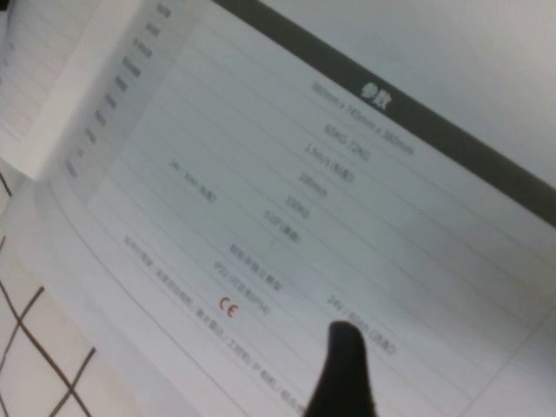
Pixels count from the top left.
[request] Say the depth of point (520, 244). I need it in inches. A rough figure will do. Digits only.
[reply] 6
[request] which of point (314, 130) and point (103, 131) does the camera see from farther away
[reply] point (103, 131)
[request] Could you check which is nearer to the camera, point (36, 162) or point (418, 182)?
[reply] point (418, 182)
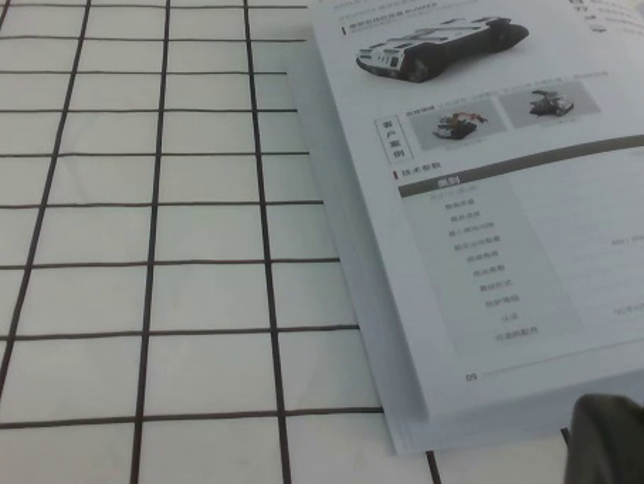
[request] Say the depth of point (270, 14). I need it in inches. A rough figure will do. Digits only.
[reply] 21
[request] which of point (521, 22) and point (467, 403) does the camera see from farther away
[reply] point (521, 22)
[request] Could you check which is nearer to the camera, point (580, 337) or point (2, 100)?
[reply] point (580, 337)
